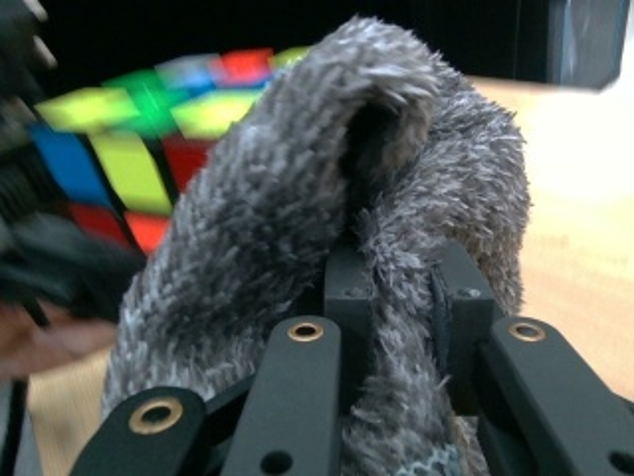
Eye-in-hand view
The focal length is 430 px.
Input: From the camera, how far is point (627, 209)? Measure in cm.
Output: 30.4 cm
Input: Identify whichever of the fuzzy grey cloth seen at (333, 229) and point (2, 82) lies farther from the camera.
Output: point (2, 82)
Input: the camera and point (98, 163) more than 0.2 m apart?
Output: no
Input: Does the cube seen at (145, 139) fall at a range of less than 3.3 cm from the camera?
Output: no
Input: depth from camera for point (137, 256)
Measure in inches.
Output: 4.0 in
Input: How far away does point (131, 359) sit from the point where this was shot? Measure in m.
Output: 0.077 m
